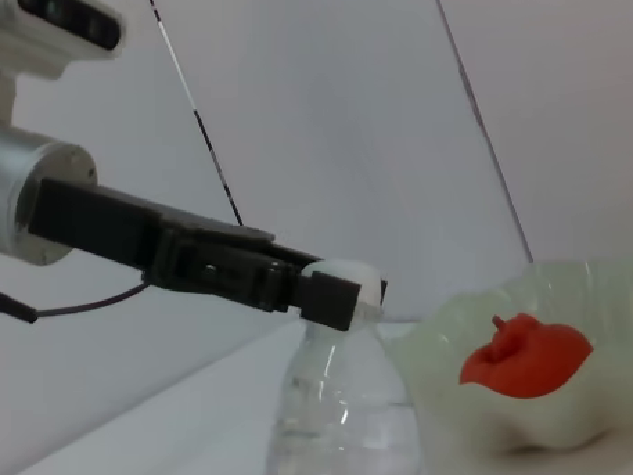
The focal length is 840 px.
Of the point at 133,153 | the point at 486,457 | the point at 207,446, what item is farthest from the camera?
the point at 133,153

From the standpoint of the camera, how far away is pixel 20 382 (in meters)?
0.900

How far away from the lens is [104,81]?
942 mm

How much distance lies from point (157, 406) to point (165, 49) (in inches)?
16.02

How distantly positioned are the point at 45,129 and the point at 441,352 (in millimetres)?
543

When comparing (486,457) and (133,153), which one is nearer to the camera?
(486,457)

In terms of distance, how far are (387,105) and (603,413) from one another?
14.74 inches

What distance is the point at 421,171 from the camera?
74.5 centimetres

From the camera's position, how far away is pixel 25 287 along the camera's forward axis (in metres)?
0.905

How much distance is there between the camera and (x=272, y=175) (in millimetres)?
926

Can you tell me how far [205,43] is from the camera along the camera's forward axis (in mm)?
924

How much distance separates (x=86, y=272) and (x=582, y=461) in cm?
62.8

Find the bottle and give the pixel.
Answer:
(346, 425)

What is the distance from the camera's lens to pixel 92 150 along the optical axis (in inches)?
36.84

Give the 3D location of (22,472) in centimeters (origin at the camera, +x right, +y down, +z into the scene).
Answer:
(-29.0, 23.2, 84.3)

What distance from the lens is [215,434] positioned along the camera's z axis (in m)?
0.733

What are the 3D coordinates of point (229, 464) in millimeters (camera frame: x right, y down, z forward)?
(-67, 173, 650)

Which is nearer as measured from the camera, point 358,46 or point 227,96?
point 358,46
